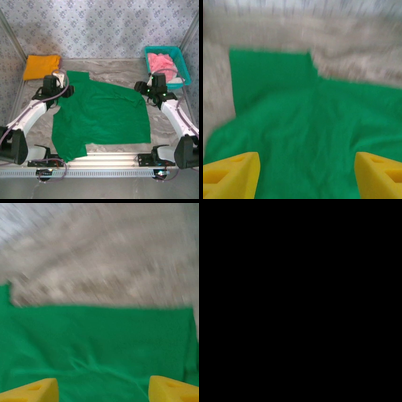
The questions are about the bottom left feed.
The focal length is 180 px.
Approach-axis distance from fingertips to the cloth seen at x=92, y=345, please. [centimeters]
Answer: The forward distance from the fingertips along the tool axis to the cloth seen at x=92, y=345 is 17.8 centimetres.
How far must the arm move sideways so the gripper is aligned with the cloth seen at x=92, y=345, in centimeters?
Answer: The left/right displacement of the cloth seen at x=92, y=345 relative to the tool tip is 1.5 centimetres to the left.
